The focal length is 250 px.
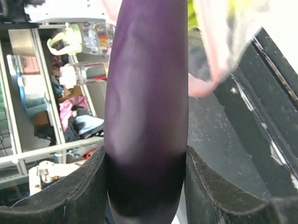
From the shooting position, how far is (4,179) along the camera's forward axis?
206.7 centimetres

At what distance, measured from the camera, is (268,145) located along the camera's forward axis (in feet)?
1.300

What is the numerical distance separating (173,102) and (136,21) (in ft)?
0.141

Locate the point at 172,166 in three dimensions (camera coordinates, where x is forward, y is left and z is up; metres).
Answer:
(0.126, -0.012, -0.027)

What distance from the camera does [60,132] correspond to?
6.557 ft

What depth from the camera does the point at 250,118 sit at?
16.49 inches

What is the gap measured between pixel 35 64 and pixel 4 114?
504 millimetres

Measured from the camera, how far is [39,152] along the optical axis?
1.887 metres

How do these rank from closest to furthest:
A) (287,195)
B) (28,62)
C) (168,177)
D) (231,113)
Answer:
(168,177) → (287,195) → (231,113) → (28,62)

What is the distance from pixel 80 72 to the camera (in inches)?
32.08

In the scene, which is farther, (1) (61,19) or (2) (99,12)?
(1) (61,19)

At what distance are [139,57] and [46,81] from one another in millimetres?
2241

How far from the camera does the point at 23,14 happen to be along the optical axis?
0.460m

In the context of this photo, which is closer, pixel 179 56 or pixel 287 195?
pixel 179 56

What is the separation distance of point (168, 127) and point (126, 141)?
0.021 metres

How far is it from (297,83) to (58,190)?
35.2cm

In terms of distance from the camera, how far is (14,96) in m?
2.141

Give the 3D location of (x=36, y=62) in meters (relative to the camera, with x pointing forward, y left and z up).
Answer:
(2.267, 0.988, 0.431)

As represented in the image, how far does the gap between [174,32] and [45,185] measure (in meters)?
1.087

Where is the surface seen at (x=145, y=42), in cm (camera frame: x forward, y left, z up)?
(12.2, 0.2, 3.3)

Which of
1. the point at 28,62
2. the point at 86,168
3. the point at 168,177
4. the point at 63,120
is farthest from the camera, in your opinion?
the point at 28,62

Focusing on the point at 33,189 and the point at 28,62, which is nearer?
the point at 33,189

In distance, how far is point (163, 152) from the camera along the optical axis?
122 mm
